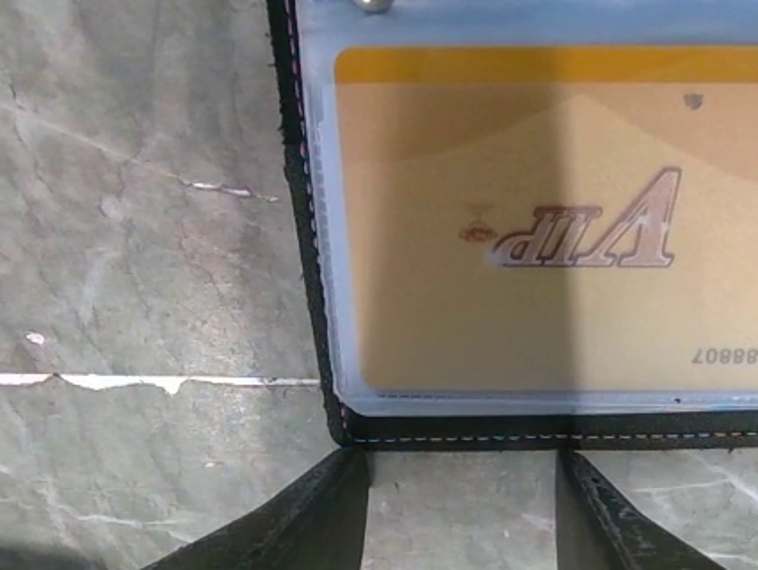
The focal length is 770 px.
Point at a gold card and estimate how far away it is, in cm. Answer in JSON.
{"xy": [627, 205], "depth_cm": 11.7}
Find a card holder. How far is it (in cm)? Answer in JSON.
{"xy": [621, 146], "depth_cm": 11.3}
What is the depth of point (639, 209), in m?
0.117
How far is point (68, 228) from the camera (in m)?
0.132
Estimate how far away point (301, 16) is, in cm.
11.0
